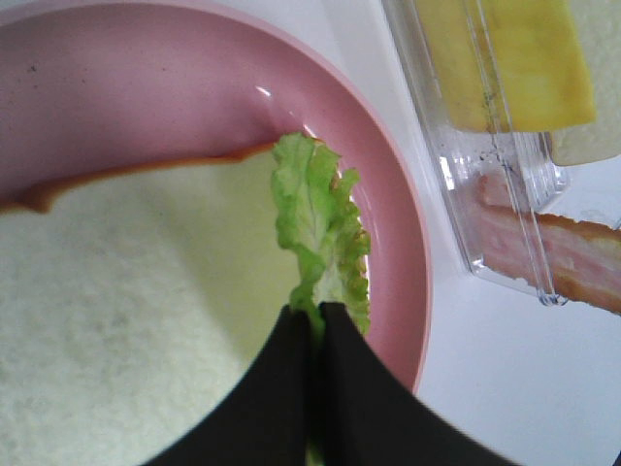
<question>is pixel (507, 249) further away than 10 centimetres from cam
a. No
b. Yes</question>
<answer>b. Yes</answer>
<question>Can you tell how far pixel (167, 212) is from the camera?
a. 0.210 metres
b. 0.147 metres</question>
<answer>b. 0.147 metres</answer>
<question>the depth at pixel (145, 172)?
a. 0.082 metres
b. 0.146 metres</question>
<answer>b. 0.146 metres</answer>
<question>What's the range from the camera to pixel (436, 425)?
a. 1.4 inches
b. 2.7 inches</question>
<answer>b. 2.7 inches</answer>
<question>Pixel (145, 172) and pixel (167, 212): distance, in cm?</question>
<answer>1.4 centimetres.</answer>
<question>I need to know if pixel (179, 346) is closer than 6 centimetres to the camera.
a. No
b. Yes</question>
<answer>a. No</answer>
